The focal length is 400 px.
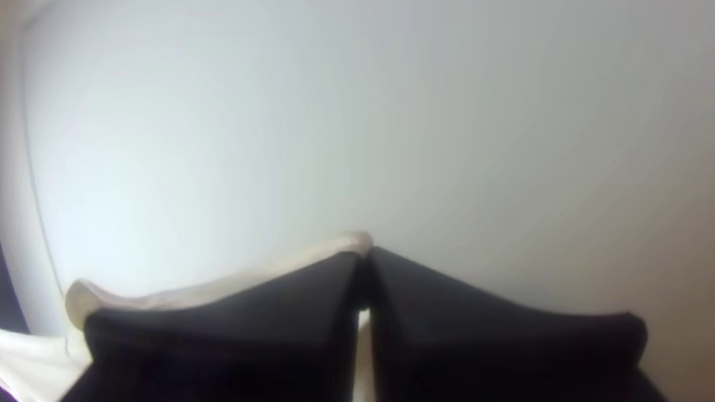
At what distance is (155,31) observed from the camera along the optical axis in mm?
742

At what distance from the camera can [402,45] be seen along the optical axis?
60.4cm

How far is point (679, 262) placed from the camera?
53.3 cm

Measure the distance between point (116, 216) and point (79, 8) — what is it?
600mm

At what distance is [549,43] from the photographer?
21.11 inches

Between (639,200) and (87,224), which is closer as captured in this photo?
(639,200)

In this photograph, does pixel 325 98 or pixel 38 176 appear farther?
pixel 38 176

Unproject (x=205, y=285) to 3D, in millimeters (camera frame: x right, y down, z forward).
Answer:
(-336, 194, 823)

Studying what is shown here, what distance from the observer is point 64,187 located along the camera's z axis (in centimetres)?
94.5

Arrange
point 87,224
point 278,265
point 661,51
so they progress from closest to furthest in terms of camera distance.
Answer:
point 661,51, point 278,265, point 87,224

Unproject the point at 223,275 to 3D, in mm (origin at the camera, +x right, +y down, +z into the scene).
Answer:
(-282, 162, 799)

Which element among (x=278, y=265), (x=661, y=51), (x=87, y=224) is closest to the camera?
(x=661, y=51)

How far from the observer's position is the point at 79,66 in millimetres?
845

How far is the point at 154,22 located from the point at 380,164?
603 mm

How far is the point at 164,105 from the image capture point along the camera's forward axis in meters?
0.768

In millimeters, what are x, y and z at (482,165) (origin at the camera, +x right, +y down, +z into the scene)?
(198, -53, 607)

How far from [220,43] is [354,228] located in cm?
43.9

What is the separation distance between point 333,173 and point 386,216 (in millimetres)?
117

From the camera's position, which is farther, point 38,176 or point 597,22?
point 38,176

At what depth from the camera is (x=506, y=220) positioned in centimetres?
61.2

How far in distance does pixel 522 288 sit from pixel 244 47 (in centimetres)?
66.2

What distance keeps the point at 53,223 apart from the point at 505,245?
50.18 inches

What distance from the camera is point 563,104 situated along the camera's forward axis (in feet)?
1.807
